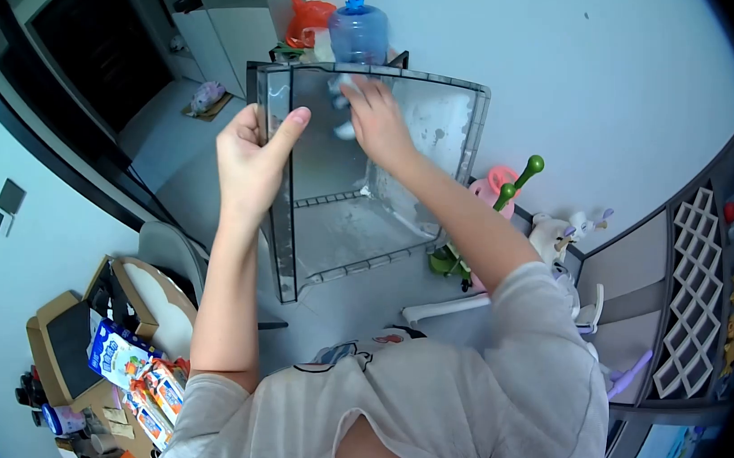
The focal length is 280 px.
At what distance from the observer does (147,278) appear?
0.69 metres

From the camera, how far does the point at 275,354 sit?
144.1 centimetres

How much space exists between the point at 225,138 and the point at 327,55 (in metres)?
1.06

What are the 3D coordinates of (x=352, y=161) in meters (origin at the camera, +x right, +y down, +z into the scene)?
(-0.031, -0.147, 0.591)

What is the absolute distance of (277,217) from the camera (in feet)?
0.91

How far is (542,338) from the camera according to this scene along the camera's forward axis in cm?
20.4

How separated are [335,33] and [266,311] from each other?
1.35 m

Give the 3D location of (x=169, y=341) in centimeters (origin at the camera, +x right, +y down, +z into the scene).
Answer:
(-57.8, 33.8, 61.4)

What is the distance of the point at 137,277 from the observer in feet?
2.25

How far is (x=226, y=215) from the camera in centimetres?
23.0

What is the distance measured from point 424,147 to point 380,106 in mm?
117

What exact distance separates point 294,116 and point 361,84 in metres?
0.20

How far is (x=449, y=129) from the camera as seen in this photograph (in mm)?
398

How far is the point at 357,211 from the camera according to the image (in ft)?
1.78

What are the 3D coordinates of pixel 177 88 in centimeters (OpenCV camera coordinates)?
(-203.5, -154.8, 219.0)

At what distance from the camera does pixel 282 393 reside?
230 mm
